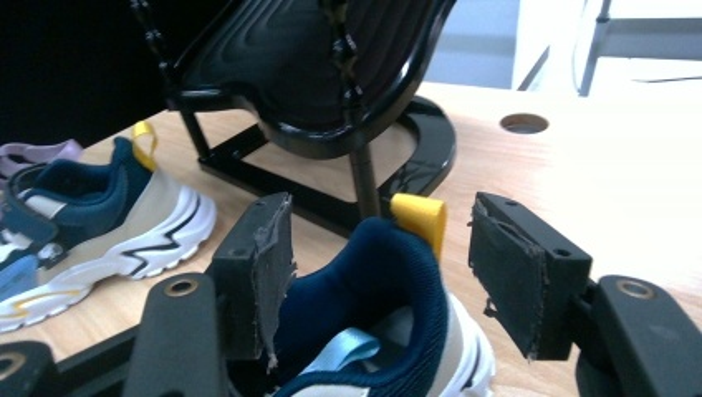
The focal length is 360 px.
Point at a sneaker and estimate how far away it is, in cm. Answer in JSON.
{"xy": [103, 220], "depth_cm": 26.2}
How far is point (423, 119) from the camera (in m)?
0.41
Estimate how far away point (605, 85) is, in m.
1.71
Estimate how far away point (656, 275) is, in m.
0.23
